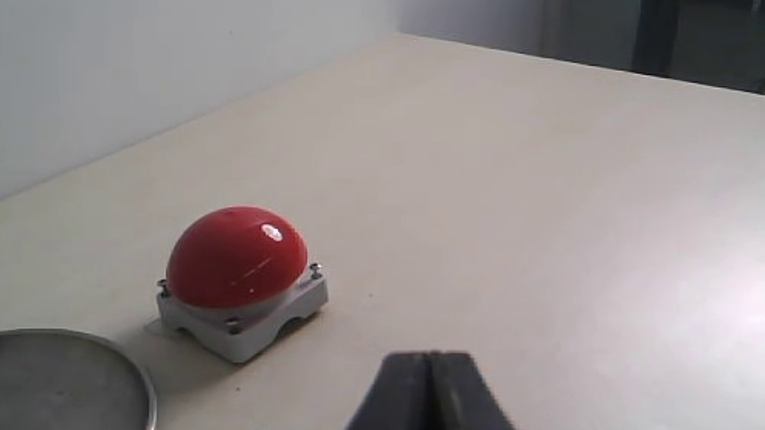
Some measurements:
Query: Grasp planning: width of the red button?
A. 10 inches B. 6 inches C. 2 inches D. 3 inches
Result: D
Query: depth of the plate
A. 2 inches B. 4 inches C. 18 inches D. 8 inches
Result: C
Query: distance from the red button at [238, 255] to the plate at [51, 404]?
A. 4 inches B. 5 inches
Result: B
